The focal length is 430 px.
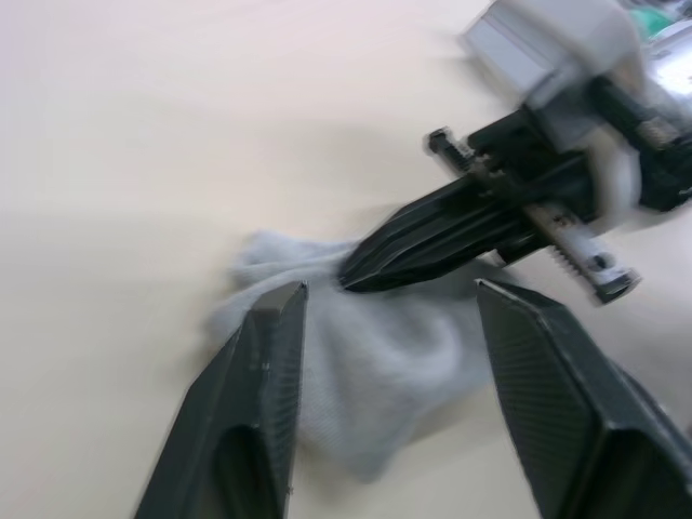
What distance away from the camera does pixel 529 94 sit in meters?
0.137

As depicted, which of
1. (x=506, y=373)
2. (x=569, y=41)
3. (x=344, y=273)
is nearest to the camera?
(x=506, y=373)

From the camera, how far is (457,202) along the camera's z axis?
17.8cm

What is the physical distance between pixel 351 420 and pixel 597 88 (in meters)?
0.134

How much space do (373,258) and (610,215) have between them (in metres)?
0.102

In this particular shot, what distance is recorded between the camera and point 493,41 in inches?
5.81

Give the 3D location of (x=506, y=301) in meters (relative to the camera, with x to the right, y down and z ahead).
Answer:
(0.032, 0.008, 0.084)

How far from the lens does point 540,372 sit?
2.72 inches

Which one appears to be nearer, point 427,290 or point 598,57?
point 598,57

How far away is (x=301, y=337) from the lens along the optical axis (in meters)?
0.095

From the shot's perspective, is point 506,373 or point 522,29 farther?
point 522,29

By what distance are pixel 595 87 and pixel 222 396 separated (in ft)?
0.472

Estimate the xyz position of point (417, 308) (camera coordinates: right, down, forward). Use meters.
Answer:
(0.029, 0.020, 0.170)

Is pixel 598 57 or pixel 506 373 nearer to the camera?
pixel 506 373

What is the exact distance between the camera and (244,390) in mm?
62

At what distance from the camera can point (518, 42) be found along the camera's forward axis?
0.140 metres

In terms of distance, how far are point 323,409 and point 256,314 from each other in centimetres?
7.9

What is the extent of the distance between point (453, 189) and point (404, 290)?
0.048 meters

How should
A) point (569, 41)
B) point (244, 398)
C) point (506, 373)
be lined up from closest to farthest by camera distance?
point (244, 398), point (506, 373), point (569, 41)

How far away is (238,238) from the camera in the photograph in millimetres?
193

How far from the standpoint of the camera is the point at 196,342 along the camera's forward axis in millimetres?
160

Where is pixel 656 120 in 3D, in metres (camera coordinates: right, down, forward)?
(0.097, -0.043, 0.130)

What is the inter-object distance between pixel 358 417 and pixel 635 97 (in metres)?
0.137
